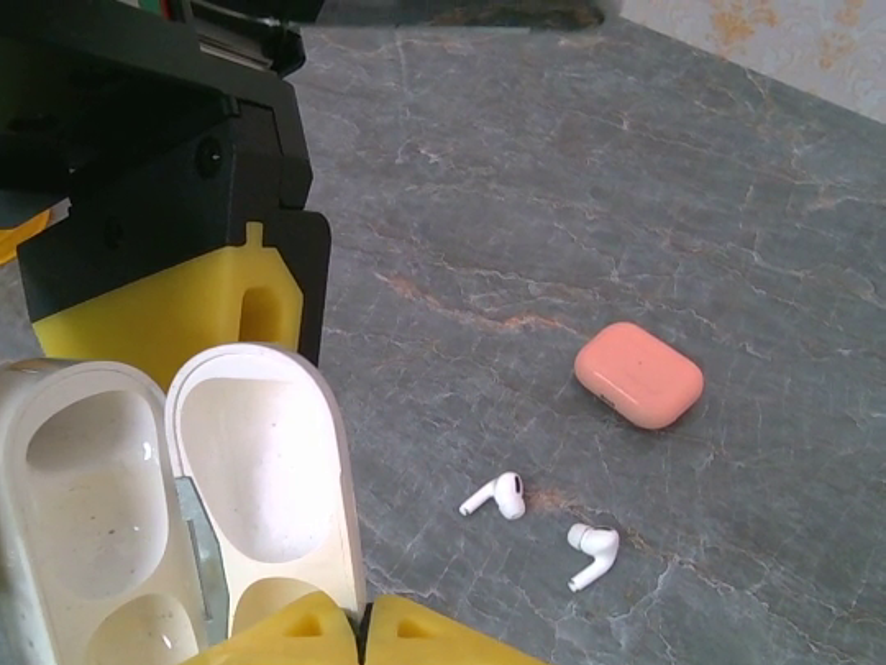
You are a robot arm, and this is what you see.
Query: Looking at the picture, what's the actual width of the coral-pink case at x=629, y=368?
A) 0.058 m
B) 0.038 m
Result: A)
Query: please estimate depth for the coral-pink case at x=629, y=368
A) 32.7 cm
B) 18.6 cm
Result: A)
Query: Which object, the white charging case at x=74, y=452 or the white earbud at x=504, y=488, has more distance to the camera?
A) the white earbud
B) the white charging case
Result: A)
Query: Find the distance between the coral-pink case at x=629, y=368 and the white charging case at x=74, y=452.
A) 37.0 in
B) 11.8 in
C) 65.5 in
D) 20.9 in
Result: B)
